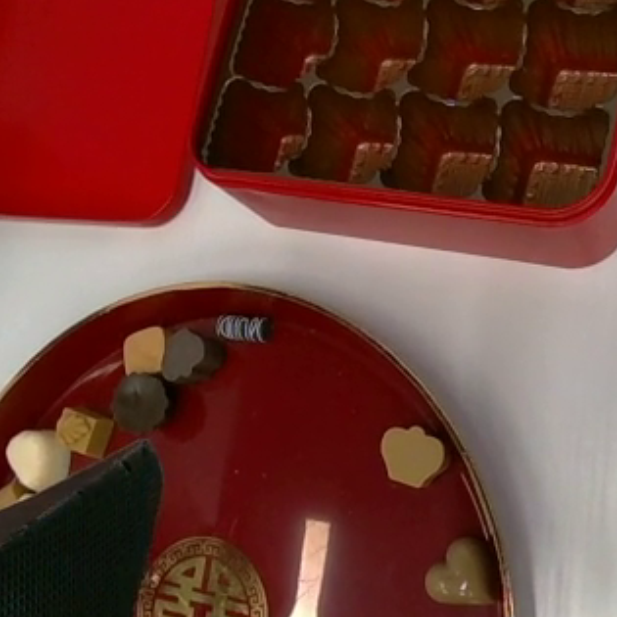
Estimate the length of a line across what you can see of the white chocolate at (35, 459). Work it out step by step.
Real size: about 2.7 cm
Endpoints: (12, 471), (63, 445)
Size in the image = sqrt((63 - 12)^2 + (471 - 445)^2) = 57 px
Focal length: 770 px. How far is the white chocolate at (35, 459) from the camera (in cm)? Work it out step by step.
Depth = focal length * real size / size in the image = 770 * 2.7 / 57 = 36.5 cm
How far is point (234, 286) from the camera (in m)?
0.348
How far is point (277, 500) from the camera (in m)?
0.348
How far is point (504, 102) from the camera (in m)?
0.289
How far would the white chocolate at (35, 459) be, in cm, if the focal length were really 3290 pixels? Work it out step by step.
Depth = focal length * real size / size in the image = 3290 * 2.7 / 57 = 155.8 cm
